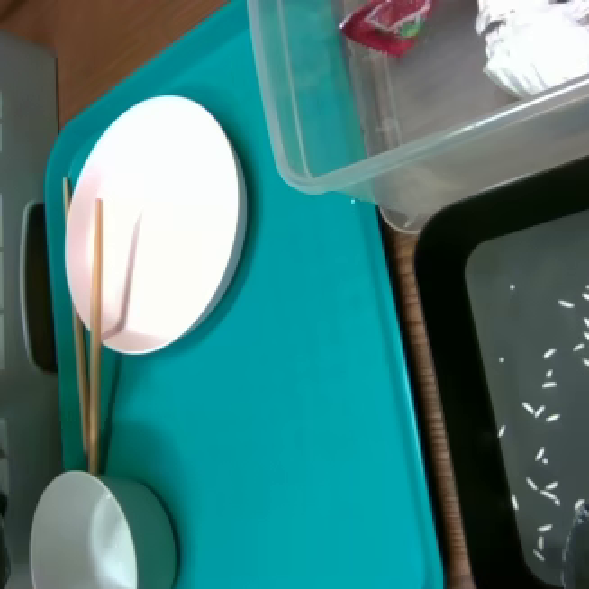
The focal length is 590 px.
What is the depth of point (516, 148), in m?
0.215
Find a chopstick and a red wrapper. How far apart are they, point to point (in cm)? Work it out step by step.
Chopstick: pixel (78, 325), depth ≈ 47.8 cm
Red wrapper: pixel (389, 35), depth ≈ 30.6 cm
Gap in the image plane ≈ 27.1 cm
Depth gap = 47.8 − 30.6 = 17.2 cm
Distance = √(gap in the image plane² + depth gap²) = √(27.1² + 17.2²) = 32.1 cm
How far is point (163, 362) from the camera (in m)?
0.426
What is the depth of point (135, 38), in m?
0.487
